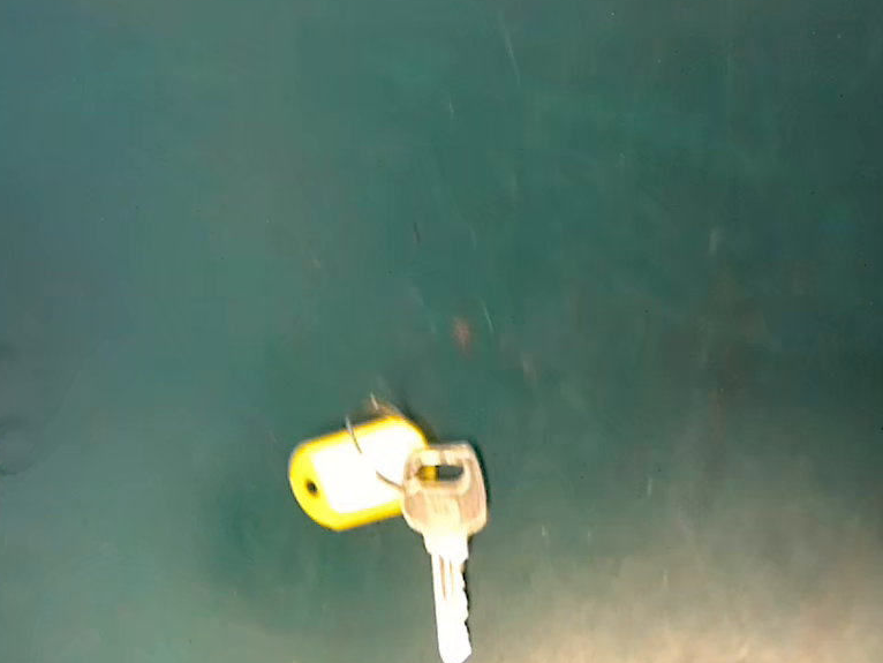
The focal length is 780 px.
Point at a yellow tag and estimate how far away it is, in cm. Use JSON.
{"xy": [342, 464], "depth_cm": 20.8}
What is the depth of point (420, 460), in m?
0.199
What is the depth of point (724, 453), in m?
0.161
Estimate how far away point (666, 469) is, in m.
0.168
